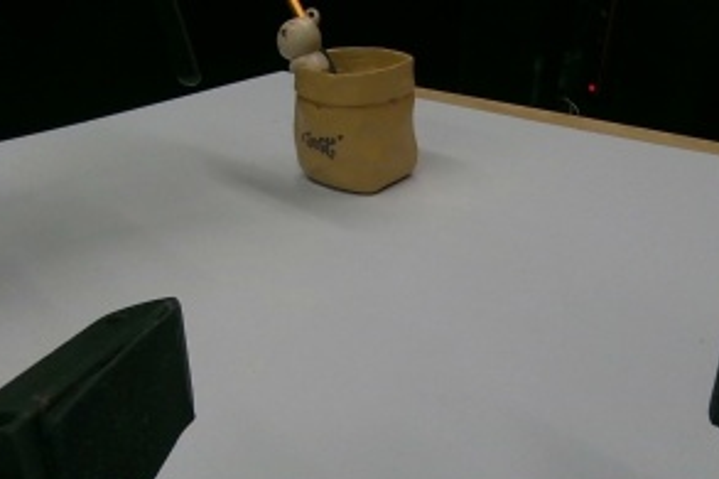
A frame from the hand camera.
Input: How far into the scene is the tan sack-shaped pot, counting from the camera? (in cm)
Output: 31.8
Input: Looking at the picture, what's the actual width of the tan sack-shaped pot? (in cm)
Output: 7.5
